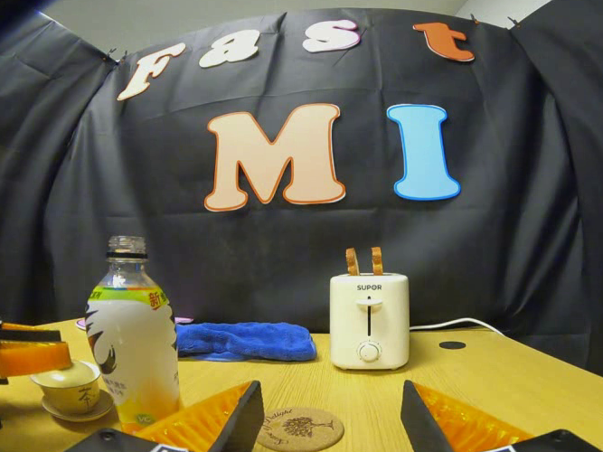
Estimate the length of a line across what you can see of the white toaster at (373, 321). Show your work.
Real span ≈ 13.3 cm
Edges: (330, 321), (409, 321)
Apparent span = 409 - 330 = 79 px
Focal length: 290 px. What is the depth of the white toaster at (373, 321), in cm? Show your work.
Distance = focal length × real span / apparent span = 290 × 13.3 / 79 = 48.8 cm
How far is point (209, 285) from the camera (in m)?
0.846
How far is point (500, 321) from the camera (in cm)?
79.4
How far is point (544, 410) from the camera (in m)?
0.240
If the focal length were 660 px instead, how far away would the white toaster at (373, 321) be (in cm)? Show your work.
Distance = focal length × real span / apparent span = 660 × 13.3 / 79 = 111.1 cm
